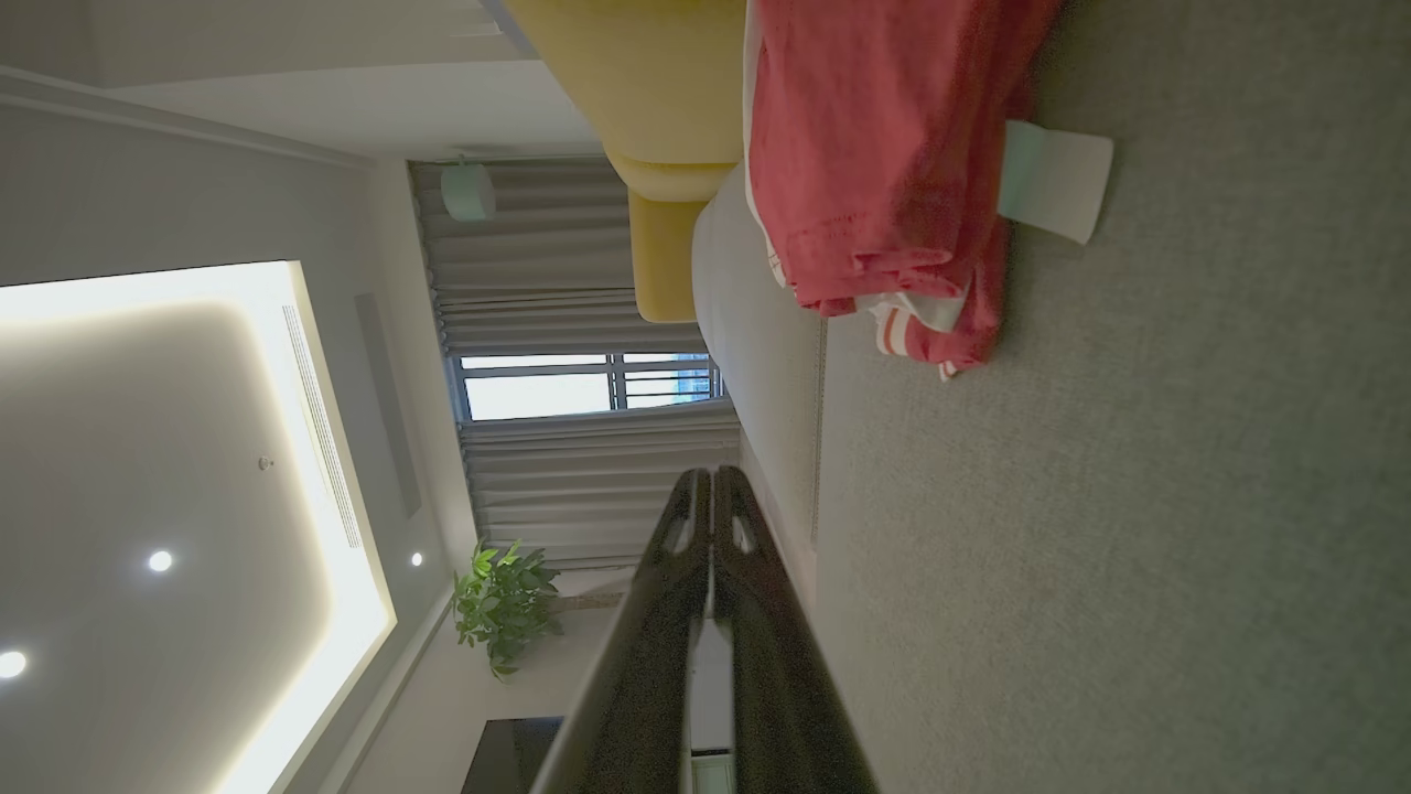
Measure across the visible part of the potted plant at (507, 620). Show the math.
Physical size ≈ 73.1 cm
Opposite edges: (504, 553), (511, 672)
Size in the image = √((511 - 504)² + (672 - 553)²) = 119 px
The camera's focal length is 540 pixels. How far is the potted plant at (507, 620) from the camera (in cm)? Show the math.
Distance = focal length × physical size / size in the image = 540 × 73.1 / 119 = 331.7 cm
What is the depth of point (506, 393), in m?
3.986
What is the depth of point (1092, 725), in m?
0.144
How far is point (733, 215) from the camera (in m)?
1.028
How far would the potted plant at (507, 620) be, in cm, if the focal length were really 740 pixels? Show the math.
Distance = focal length × physical size / size in the image = 740 × 73.1 / 119 = 454.6 cm
